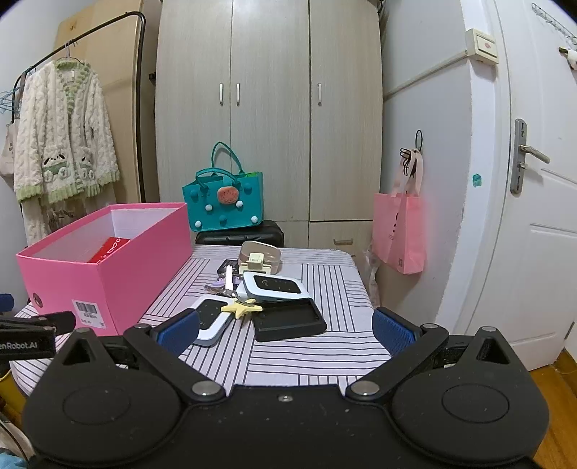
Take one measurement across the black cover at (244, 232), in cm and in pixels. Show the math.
Real span ≈ 29.3 cm
Edges: (210, 231), (283, 234)
Span in pixels = √((283 - 210)² + (234 - 231)²) = 73 px
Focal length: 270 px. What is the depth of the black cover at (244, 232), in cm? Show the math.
Depth = focal length · real span / span in pixels = 270 · 29.3 / 73 = 108.4 cm
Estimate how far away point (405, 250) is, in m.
0.82
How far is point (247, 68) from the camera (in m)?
0.96
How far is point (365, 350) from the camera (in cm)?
29.0
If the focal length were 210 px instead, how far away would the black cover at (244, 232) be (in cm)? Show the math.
Depth = focal length · real span / span in pixels = 210 · 29.3 / 73 = 84.3 cm
